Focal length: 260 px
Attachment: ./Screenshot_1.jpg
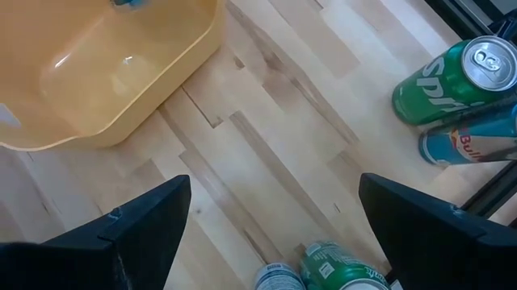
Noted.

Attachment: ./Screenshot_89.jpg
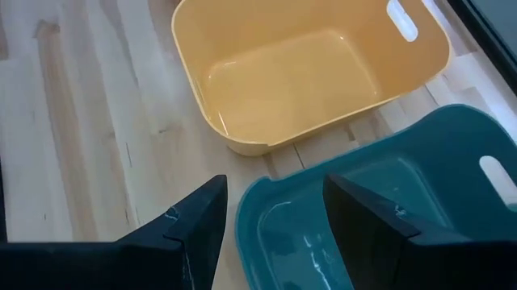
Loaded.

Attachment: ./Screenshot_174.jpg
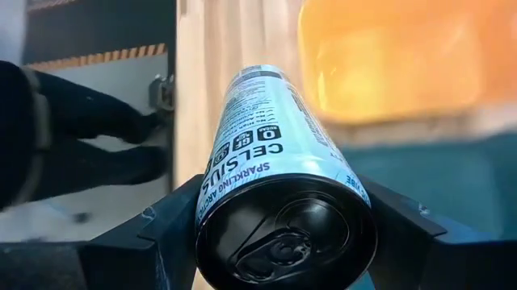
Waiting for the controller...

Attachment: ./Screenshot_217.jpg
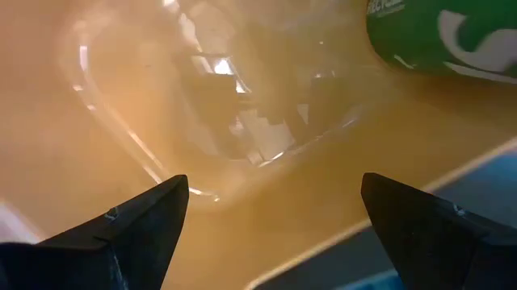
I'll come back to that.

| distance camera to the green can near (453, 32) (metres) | 0.087 |
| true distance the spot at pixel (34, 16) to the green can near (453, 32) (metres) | 0.181 |
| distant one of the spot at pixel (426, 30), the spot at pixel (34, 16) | spot at pixel (34, 16) |
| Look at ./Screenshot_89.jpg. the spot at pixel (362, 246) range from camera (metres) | 0.077 |
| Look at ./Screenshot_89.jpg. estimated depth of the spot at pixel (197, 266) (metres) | 0.067 |
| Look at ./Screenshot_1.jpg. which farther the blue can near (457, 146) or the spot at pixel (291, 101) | spot at pixel (291, 101) |
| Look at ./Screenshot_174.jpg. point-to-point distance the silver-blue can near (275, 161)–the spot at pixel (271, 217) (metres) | 0.014 |
